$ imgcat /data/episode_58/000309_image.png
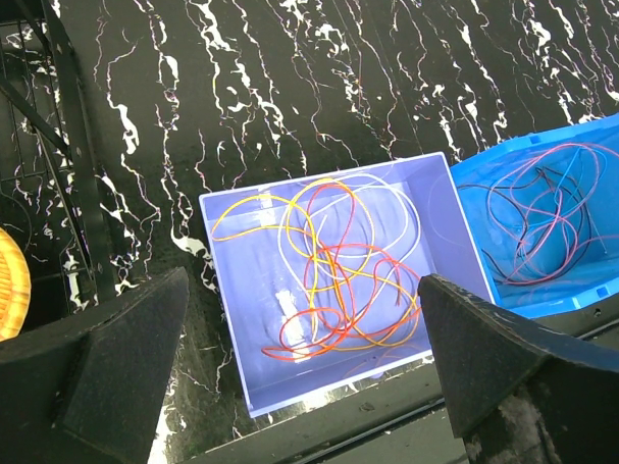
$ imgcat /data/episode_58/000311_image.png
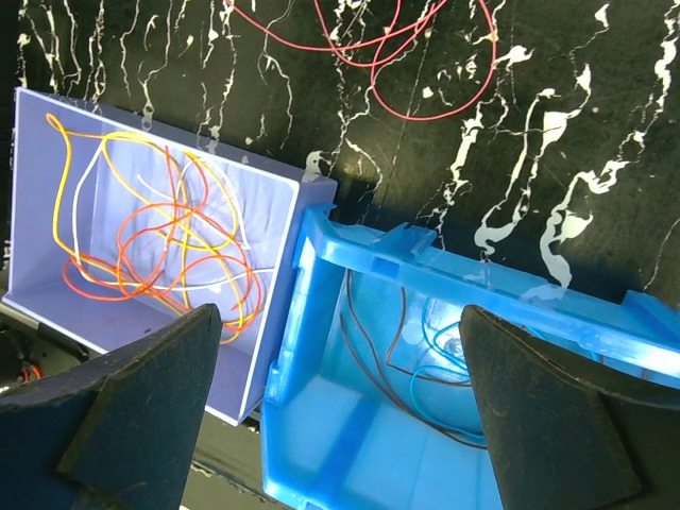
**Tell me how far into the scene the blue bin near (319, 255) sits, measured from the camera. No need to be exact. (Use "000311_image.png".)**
19 cm.

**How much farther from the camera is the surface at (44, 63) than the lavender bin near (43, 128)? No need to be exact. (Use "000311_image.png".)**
6 cm.

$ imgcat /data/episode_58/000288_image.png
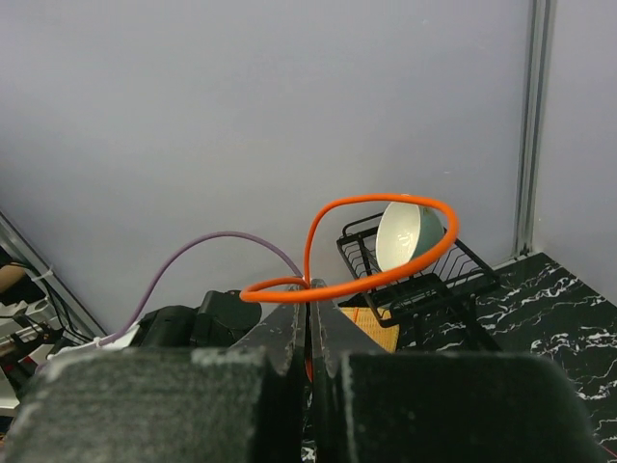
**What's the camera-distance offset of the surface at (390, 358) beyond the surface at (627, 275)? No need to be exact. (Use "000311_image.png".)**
6 cm.

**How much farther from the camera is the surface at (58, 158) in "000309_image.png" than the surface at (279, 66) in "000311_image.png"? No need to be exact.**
6 cm.

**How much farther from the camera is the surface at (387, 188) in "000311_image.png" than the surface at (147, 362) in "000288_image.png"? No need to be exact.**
25 cm.

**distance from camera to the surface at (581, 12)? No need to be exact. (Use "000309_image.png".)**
58 cm.

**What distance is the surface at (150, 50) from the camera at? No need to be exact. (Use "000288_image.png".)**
58 cm.

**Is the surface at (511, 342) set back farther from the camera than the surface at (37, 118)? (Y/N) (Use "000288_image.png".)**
Y.

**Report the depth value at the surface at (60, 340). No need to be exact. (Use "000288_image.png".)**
72 cm.

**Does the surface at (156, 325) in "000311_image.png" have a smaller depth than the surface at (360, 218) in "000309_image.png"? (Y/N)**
Y.

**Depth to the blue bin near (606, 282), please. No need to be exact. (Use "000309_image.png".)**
33 cm.

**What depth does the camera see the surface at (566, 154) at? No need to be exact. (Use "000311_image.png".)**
25 cm.

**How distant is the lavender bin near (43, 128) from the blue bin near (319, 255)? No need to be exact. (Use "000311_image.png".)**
26 cm.

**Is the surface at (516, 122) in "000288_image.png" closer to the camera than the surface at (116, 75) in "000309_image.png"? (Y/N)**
N.

